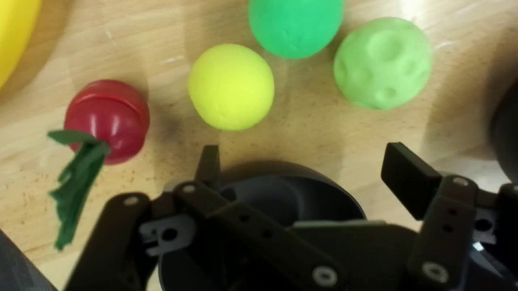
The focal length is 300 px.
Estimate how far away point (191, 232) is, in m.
0.108
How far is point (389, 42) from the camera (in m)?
0.189
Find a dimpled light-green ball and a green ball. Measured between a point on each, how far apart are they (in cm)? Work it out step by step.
Dimpled light-green ball: at (383, 57), depth ≈ 18.9 cm
Green ball: at (294, 24), depth ≈ 17.3 cm
Offset in the image plane ≈ 6.1 cm
Depth offset = 18.9 - 17.3 = 1.6 cm
Total distance = √(offset in the image plane² + depth offset²) = √(6.1² + 1.6²) = 6.3 cm
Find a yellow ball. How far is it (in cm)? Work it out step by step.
Position in the image: (231, 78)
Opposite edges: (231, 44), (231, 130)
Apparent size = 130 - 44 = 86 px
True size ≈ 5.5 cm
Depth = focal length · true size / apparent size = 300 · 5.5 / 86 = 19.2 cm
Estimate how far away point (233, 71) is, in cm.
18.3
